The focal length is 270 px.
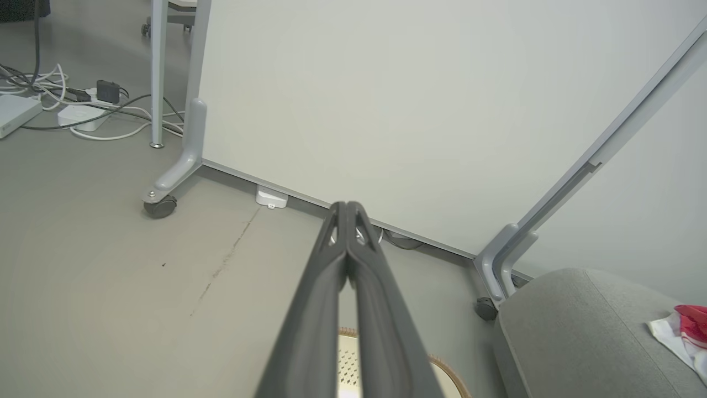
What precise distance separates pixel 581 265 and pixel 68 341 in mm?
1356

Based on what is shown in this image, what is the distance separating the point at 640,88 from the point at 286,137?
0.870 m

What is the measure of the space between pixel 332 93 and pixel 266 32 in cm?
19.3

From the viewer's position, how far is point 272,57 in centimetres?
61.7

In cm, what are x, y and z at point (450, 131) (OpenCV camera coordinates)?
(24.7, -15.0, 68.9)

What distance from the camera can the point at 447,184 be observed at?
0.773 m

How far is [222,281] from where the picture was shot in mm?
595

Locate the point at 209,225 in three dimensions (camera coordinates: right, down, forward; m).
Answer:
(-0.374, 0.091, 0.696)

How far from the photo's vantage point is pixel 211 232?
26.88 inches

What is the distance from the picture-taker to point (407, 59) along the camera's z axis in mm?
604

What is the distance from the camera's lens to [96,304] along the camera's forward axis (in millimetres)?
464

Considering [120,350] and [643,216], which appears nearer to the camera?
[120,350]

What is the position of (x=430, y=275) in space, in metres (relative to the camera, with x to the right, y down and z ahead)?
(0.248, 0.272, 0.874)

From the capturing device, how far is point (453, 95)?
0.640m

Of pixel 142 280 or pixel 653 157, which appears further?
pixel 653 157

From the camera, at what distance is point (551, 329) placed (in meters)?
0.526

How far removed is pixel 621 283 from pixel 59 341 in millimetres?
1031

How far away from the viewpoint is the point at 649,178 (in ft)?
2.370

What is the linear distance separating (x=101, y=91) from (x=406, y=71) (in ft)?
3.331

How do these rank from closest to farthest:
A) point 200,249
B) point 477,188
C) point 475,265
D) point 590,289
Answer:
1. point 590,289
2. point 200,249
3. point 477,188
4. point 475,265

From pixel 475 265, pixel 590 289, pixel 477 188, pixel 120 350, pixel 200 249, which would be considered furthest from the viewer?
pixel 475 265

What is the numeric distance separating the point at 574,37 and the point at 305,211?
811 mm

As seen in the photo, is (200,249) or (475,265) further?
(475,265)
